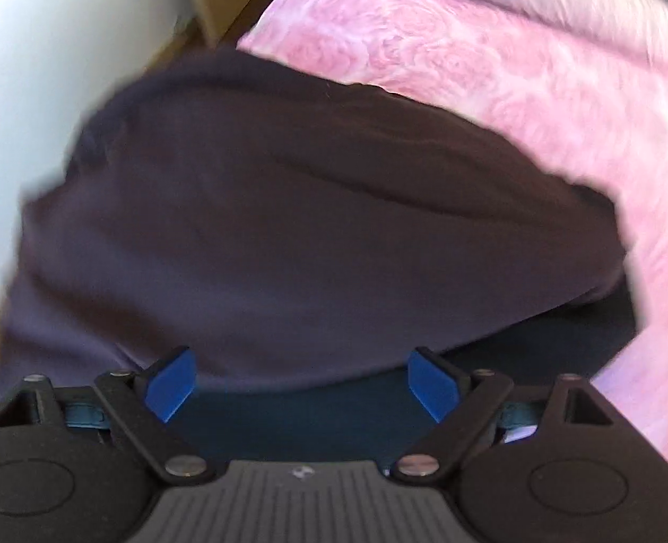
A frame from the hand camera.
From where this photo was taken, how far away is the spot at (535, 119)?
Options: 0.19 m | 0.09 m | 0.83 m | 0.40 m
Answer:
0.40 m
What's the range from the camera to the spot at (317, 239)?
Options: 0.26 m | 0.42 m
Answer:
0.26 m
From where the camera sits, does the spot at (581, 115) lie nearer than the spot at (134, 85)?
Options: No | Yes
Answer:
No
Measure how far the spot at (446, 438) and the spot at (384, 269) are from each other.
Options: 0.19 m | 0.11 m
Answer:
0.19 m
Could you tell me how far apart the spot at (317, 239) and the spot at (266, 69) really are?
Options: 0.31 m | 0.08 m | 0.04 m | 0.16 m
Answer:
0.16 m
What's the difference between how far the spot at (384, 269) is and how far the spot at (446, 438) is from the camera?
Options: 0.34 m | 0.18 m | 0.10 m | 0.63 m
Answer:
0.18 m
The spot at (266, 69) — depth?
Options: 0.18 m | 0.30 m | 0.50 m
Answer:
0.30 m
